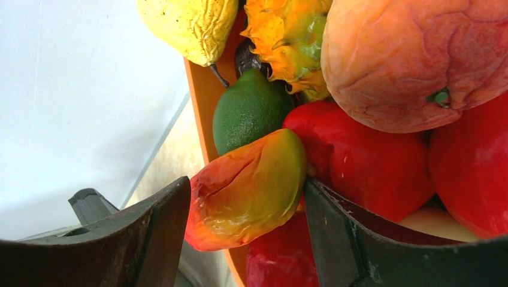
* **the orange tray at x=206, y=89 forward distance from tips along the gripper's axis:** 9.8 centimeters
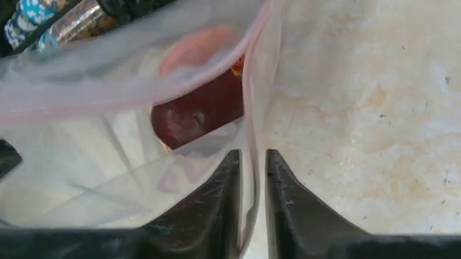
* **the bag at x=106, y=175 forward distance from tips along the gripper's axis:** 14.3 centimeters
